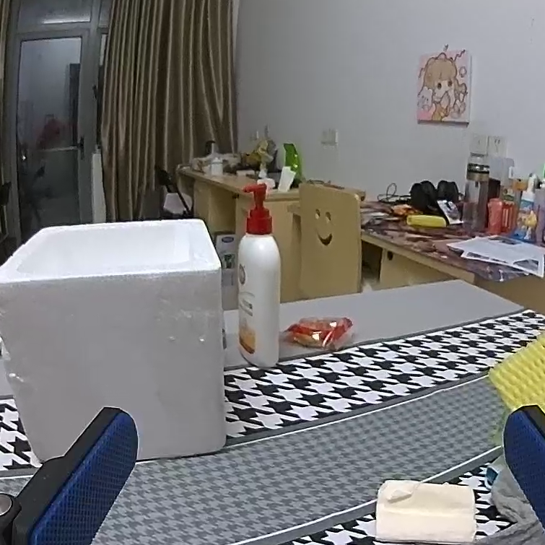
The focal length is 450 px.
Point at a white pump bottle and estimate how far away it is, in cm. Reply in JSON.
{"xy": [259, 291], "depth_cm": 46.5}
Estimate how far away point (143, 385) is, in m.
0.304
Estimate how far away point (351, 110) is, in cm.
225.0
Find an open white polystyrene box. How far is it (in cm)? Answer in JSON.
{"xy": [111, 338], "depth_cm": 28.5}
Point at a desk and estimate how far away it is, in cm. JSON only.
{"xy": [389, 302], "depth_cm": 71.5}
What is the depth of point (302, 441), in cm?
37.2
